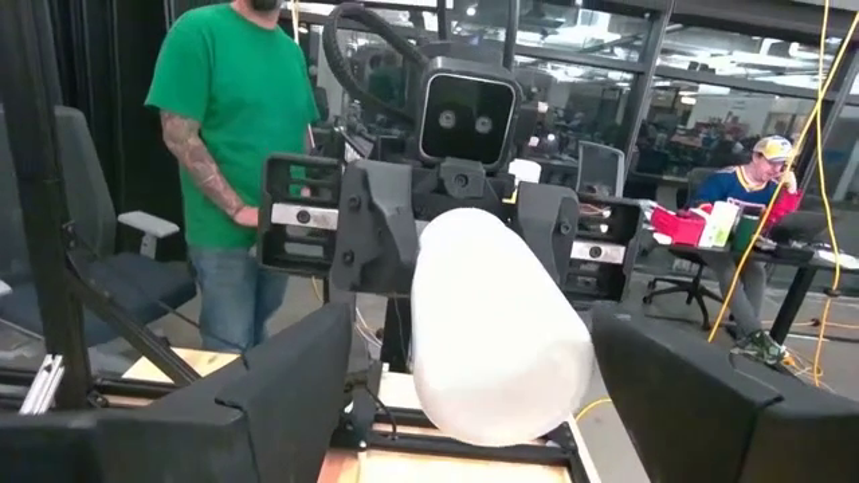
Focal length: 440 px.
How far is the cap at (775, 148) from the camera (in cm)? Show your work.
True size ≈ 16.8 cm
Endpoints: (761, 140), (788, 156)
Size in pixels = √((788 - 761)² + (156 - 140)²) = 31 px
Depth = focal length × true size / size in pixels = 440 × 16.8 / 31 = 238.5 cm
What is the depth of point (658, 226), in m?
2.296
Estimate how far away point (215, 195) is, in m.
1.286
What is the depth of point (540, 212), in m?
0.198
